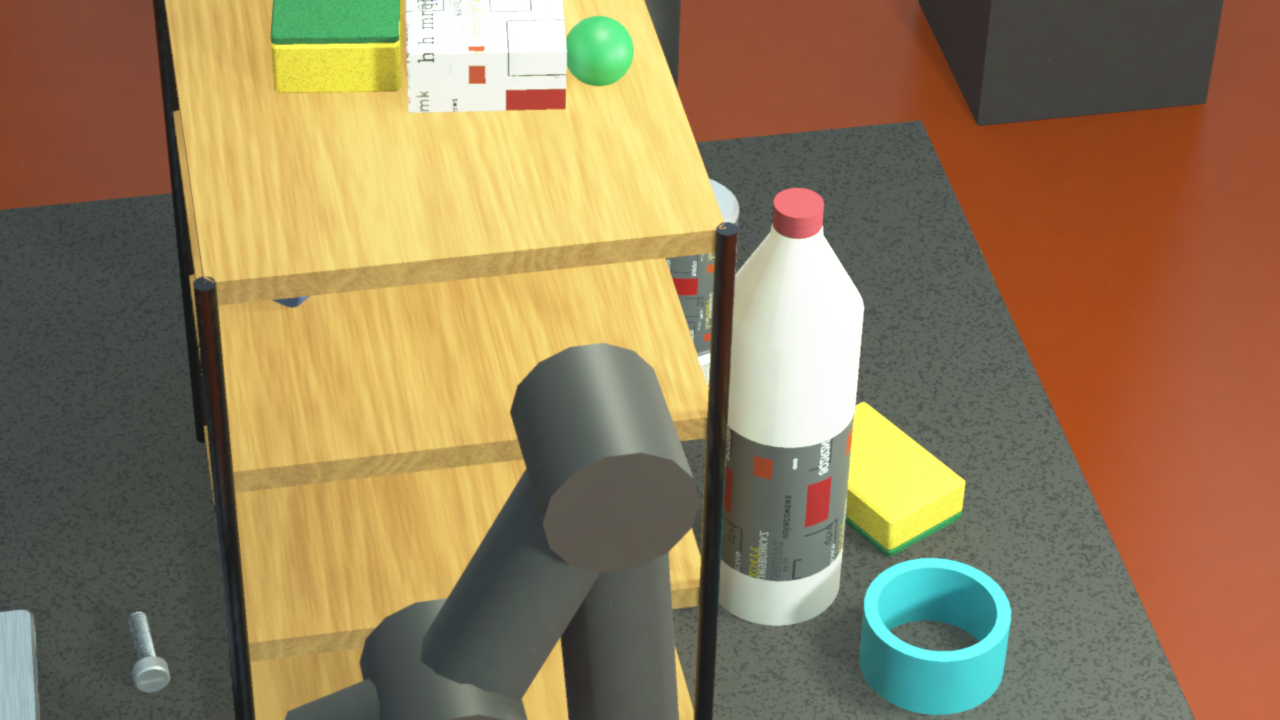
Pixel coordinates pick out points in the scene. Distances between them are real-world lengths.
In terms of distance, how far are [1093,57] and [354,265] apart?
2.079 meters

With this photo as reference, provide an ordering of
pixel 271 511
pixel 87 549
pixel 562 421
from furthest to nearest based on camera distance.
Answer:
1. pixel 87 549
2. pixel 271 511
3. pixel 562 421

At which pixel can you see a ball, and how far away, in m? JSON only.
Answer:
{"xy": [599, 51], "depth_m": 1.665}

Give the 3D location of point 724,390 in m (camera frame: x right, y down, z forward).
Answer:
(0.047, 0.017, 1.659)

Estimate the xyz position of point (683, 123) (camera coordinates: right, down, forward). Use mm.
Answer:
(24, -132, 1667)

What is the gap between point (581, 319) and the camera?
1.741 meters

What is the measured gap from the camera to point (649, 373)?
1331 millimetres

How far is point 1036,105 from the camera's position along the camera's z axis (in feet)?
11.588

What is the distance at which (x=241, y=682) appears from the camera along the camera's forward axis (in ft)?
5.673

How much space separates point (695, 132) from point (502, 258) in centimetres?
195.9

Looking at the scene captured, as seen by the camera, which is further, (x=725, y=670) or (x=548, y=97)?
(x=725, y=670)

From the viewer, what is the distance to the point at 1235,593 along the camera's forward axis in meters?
2.937

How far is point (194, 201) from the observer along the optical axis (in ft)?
5.256

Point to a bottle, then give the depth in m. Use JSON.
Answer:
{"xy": [789, 420], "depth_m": 1.834}

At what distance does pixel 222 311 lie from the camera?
1.740 m

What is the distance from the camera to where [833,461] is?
73.67 inches

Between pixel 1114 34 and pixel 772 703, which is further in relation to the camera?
pixel 1114 34

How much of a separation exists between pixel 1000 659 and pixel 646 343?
0.341 m

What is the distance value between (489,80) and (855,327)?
0.981ft
